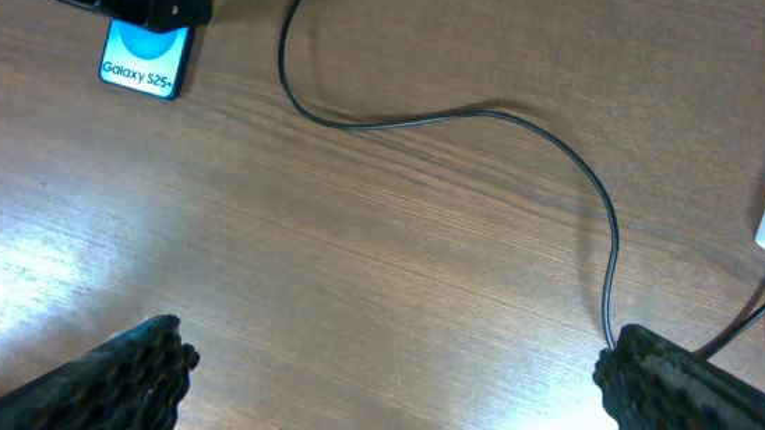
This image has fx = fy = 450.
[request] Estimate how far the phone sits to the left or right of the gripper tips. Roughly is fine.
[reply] left by 216 millimeters
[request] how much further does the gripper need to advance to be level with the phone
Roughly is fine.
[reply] 312 millimeters
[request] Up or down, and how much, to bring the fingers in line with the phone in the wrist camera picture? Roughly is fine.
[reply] up by 8 millimeters
